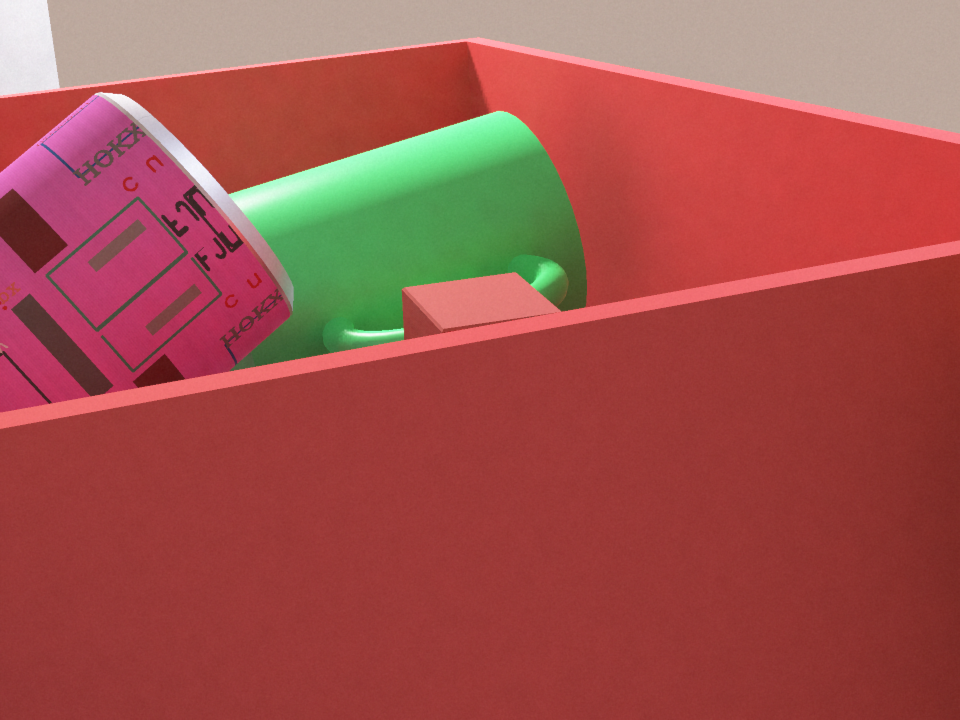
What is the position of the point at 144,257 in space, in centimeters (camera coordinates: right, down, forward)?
(-7.8, -2.4, 40.6)

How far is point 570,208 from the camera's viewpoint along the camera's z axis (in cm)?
53.0

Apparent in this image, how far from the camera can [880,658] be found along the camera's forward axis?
12.20 inches

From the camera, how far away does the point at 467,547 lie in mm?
274

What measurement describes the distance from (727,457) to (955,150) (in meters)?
0.14

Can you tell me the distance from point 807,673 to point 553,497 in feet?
0.20

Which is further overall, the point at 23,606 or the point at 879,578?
the point at 879,578

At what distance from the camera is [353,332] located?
49.1cm

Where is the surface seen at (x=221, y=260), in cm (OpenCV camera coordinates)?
(-6.1, -2.4, 41.3)

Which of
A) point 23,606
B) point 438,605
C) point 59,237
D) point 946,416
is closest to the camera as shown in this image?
point 23,606

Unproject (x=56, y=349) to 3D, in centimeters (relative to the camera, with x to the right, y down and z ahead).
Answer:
(-9.7, -0.2, 40.2)

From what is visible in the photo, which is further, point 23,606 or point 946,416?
point 946,416

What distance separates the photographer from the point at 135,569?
255mm

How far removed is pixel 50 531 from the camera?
0.25 m

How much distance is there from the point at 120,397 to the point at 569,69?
35.5 centimetres

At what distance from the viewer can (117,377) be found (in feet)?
1.34

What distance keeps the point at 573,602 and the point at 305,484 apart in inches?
2.02

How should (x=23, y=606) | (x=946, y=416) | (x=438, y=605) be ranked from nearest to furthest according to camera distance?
(x=23, y=606), (x=438, y=605), (x=946, y=416)

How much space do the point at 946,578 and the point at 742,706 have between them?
0.145ft

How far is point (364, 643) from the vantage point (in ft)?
0.89

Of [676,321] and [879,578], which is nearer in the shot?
[676,321]

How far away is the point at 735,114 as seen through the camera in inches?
18.99
